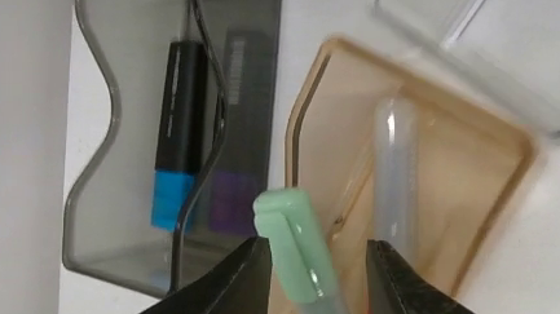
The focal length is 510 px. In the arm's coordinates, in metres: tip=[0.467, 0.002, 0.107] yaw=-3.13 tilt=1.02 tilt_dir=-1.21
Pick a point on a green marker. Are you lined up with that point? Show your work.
Green marker: at (294, 233)
Going straight down, the gripper lands at: (411, 236)
Offset right in the image ≈ -0.030 m
Offset up in the image ≈ 0.002 m
Image right, in the arm's axes = (cos(yaw), sin(yaw)) = (cos(-3.13), sin(-3.13)) = (-1.000, -0.012)
Image up, in the arm's axes = (-sin(yaw), cos(yaw)) = (0.012, -1.000)
Move = offset right × image right + offset up × image up = -0.030 × (-1.000, -0.012) + 0.002 × (0.012, -1.000) = (0.030, -0.002) m
New position = tip + move = (0.467, 0.002) + (0.030, -0.002) = (0.497, 0.000) m
Length of the move = √(0.030² + (-0.002)²) = 0.030 m
Lined up (within 0.02 m)? 0.030 ≥ 0.02, so no
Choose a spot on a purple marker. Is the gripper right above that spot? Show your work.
Purple marker: at (233, 199)
Going straight down, the gripper lands at: (411, 236)
Offset right in the image ≈ -0.087 m
Offset up in the image ≈ 0.017 m
Image right, in the arm's axes = (cos(yaw), sin(yaw)) = (cos(-3.13), sin(-3.13)) = (-1.000, -0.012)
Image up, in the arm's axes = (-sin(yaw), cos(yaw)) = (0.012, -1.000)
Move = offset right × image right + offset up × image up = -0.087 × (-1.000, -0.012) + 0.017 × (0.012, -1.000) = (0.087, -0.016) m
New position = tip + move = (0.467, 0.002) + (0.087, -0.016) = (0.554, -0.014) m
Length of the move = √(0.087² + (-0.016)²) = 0.088 m
Lined up (within 0.02 m)? 0.088 ≥ 0.02, so no
